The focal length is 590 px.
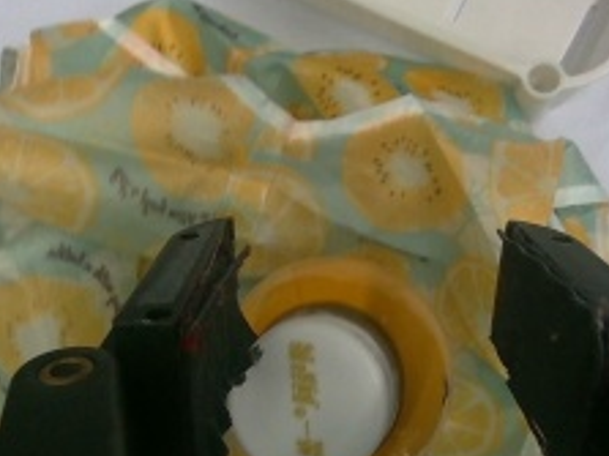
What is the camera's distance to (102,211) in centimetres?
20.6

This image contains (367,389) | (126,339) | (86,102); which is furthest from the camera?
(86,102)

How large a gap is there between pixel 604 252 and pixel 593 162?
0.04 metres

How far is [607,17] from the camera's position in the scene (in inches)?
10.62

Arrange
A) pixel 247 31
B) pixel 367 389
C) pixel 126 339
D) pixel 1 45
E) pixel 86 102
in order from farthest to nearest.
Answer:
pixel 1 45
pixel 247 31
pixel 86 102
pixel 367 389
pixel 126 339

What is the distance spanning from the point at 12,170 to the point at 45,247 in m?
0.03

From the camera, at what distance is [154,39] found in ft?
0.80

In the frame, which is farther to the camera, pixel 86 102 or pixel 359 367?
pixel 86 102

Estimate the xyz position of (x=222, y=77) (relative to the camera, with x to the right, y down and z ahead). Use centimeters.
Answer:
(-2.9, -5.4, 21.5)

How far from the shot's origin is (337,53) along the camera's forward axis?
225mm

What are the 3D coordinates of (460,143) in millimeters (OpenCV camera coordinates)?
(54, -29, 204)

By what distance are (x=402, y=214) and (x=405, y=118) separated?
0.113 feet

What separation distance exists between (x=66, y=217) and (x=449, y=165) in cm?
13.3

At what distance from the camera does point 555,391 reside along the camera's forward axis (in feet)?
0.27

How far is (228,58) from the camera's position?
0.740 feet

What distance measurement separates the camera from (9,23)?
0.31 meters

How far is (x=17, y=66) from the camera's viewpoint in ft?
0.79

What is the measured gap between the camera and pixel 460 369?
0.785 ft

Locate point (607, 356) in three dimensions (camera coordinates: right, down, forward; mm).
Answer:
(38, 16, 72)

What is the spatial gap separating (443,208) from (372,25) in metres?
0.10

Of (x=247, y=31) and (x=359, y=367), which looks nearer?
(x=359, y=367)

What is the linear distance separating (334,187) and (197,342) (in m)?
0.14
